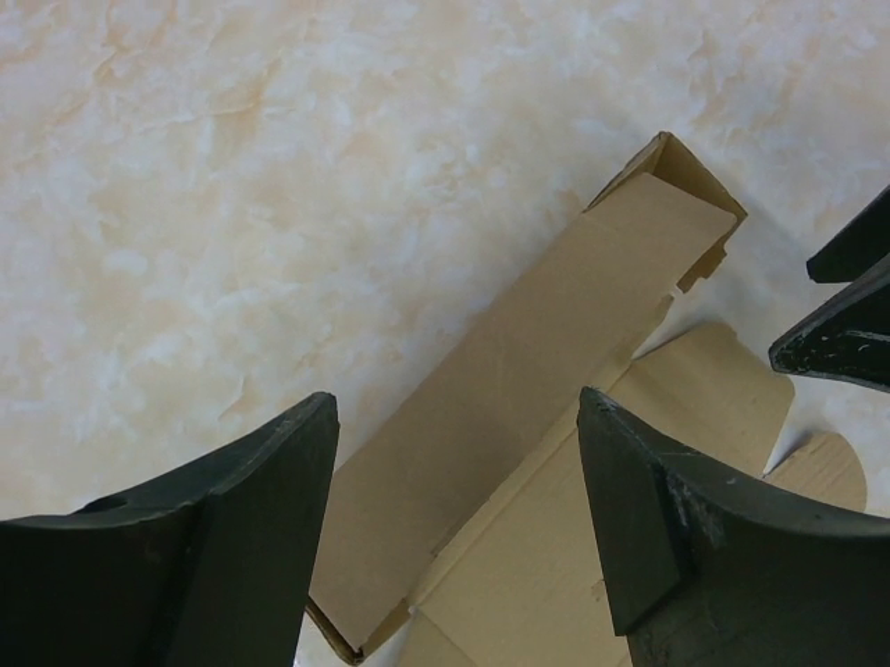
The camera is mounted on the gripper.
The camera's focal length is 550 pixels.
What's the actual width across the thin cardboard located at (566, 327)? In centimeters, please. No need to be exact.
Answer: approx. 5 cm
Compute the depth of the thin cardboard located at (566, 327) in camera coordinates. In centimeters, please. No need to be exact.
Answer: approx. 20 cm
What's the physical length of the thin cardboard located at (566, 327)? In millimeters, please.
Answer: approx. 229 mm
